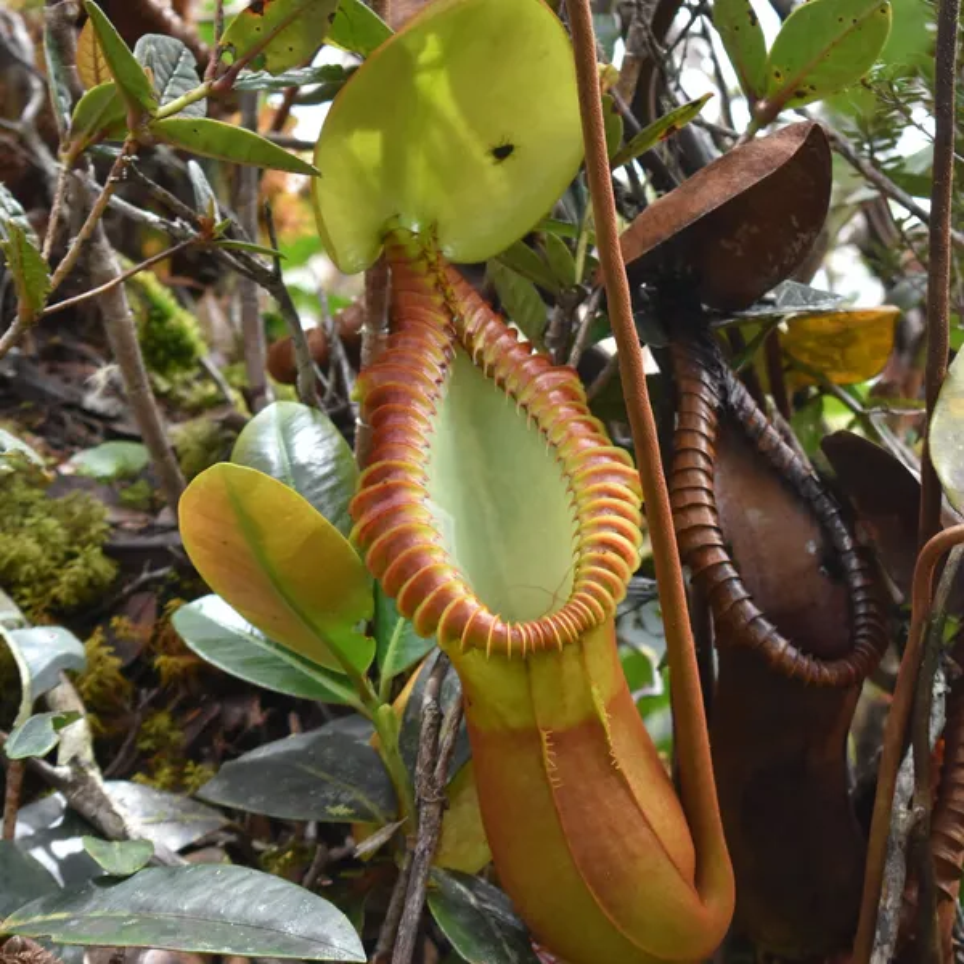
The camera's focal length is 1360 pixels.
**Question:** How far back is the green moss clump at <164, 328> relative to the glossy green leaf at <278, 563>, as seen by the camera, in centimetres?
**Answer:** 37.6

**Question:** Distance between the glossy green leaf at <278, 563> and the ribbed peristome at <407, 463> please
Report lengths in centimetres.
**Answer:** 5.2

**Question:** How much larger is the depth of pixel <58, 521> than that of pixel <698, 531>, in centimetres?
**Answer:** 21.5

**Question:** How far is the green moss clump at <164, 328> located from pixel <492, 434>, in centimetres?
**Answer:** 40.2

**Question:** What's the z-distance of the ribbed peristome at <407, 463> from the camera, in centimetres?
**Answer:** 39.0

**Question:** From the camera, how far is pixel <699, 330>, in centimetres?
**Answer:** 45.4

**Question:** What depth would a depth sensor at the camera report for pixel <492, 434>, in centimetres?
**Answer:** 43.3

